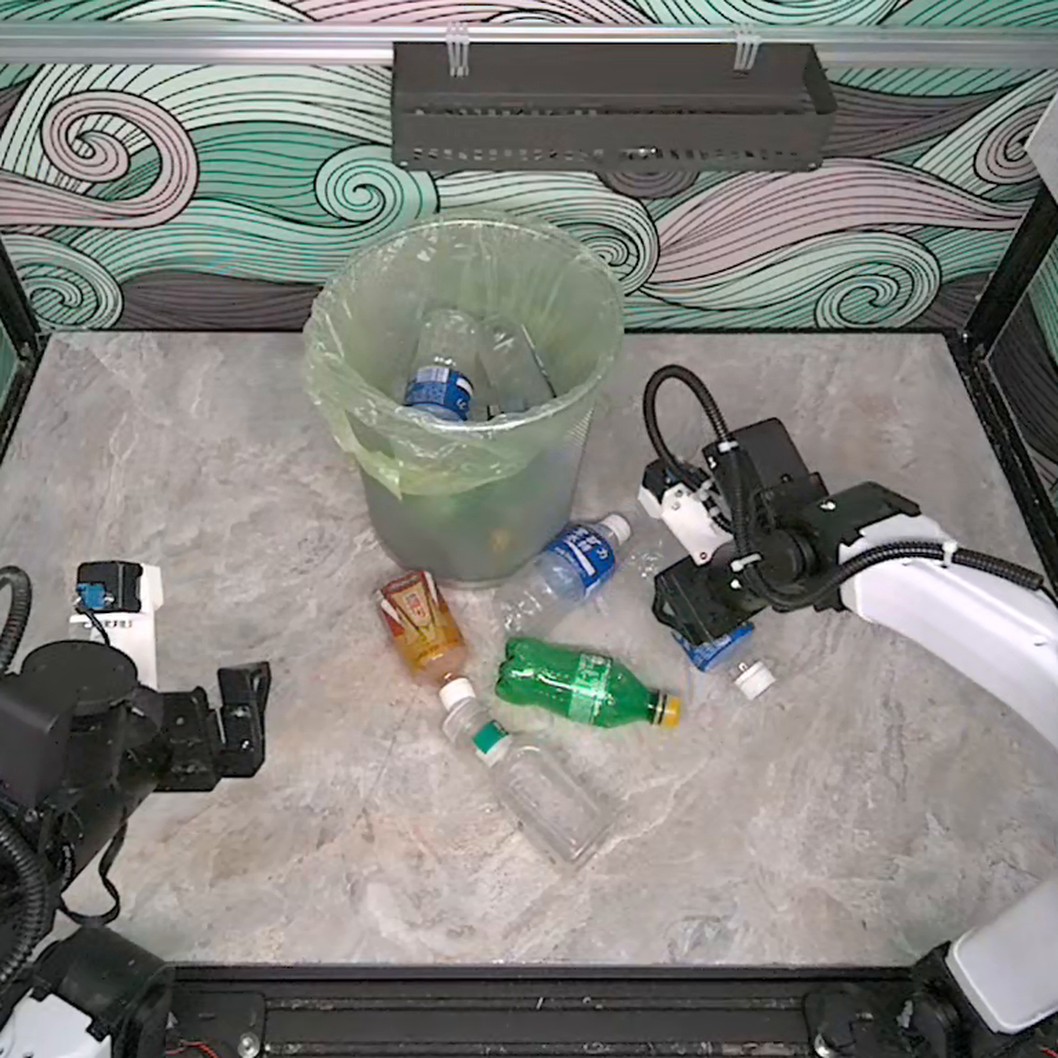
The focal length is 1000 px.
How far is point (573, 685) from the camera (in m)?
0.879
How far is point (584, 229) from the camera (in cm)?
116.4
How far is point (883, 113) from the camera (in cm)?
103.5
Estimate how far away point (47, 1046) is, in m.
0.613
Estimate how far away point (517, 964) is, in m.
0.792
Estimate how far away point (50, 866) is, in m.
0.482
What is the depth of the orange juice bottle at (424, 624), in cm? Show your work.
Actual span ≈ 10.2 cm
Edge pixels: (396, 576), (451, 672)
Span in pixels = √((451 - 396)² + (672 - 576)²) = 111 px
Distance = focal length · actual span / span in pixels = 1000 · 10.2 / 111 = 91.9 cm
